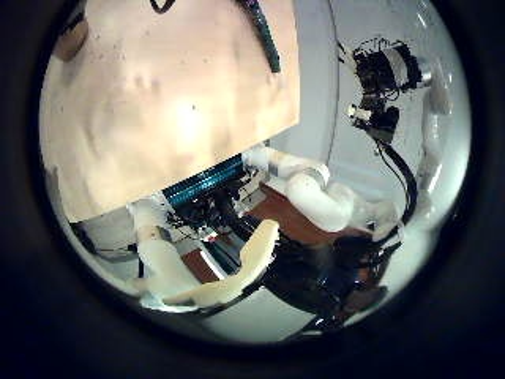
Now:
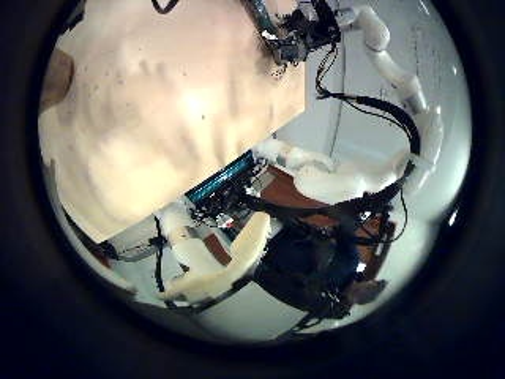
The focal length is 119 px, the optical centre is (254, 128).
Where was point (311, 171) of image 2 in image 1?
[306, 175]
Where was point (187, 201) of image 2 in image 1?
[165, 202]
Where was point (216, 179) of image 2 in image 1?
[201, 183]
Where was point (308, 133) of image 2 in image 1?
[302, 148]
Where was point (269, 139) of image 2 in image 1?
[260, 146]
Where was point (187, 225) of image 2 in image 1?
[160, 225]
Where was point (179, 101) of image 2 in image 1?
[170, 86]
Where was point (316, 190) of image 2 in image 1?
[312, 196]
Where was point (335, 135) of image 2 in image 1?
[330, 149]
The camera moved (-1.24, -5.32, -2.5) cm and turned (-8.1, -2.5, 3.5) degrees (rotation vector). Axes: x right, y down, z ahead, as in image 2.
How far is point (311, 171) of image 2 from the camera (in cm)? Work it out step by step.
In image 1: (306, 175)
Lens distortion: too large to triangulate
Depth by eye ≈ 32.2 cm
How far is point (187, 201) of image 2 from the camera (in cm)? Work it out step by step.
In image 1: (165, 202)
Lens distortion: too large to triangulate
Depth by eye ≈ 33.9 cm
